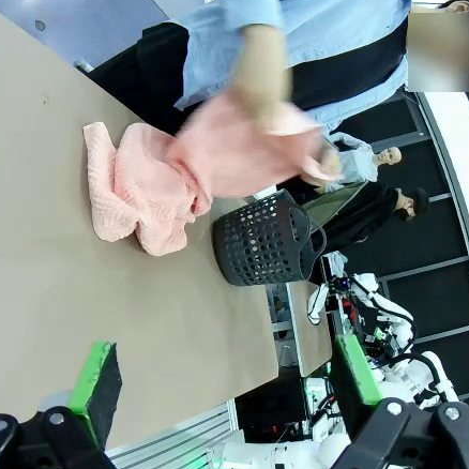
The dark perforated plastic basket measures 0.205 meters across.
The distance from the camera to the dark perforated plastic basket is 0.897 meters.
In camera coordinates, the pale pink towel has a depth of 0.670 meters.
